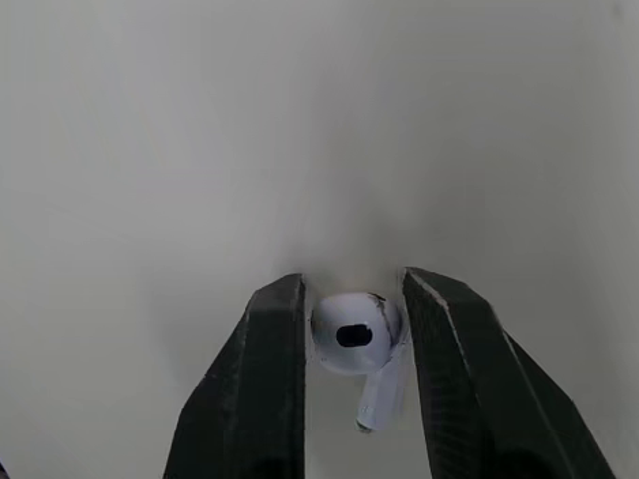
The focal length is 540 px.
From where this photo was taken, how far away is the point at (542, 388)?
Approximately 0.066 meters.
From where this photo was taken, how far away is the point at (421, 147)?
Approximately 0.094 meters.
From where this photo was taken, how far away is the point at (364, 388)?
Approximately 0.107 meters.
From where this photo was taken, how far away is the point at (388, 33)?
Approximately 0.089 meters.
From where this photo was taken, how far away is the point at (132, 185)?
Approximately 0.100 meters.
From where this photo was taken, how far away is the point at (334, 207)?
Approximately 0.098 meters.
